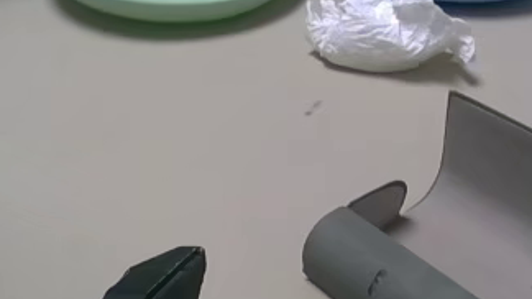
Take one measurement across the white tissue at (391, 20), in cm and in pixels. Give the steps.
Physical size ≈ 8.0 cm
Opposite edges: (307, 30), (445, 14)
Size in the image = √((445 - 307)² + (30 - 14)²) = 139 px
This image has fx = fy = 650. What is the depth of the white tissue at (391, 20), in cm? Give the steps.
Distance from the camera = focal length · physical size / size in the image = 650 · 8.0 / 139 = 37.4 cm
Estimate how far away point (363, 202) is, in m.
0.255
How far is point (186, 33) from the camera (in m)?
0.407
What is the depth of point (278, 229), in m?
0.273
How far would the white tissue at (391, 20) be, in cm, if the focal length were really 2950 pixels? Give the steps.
Distance from the camera = focal length · physical size / size in the image = 2950 · 8.0 / 139 = 169.8 cm
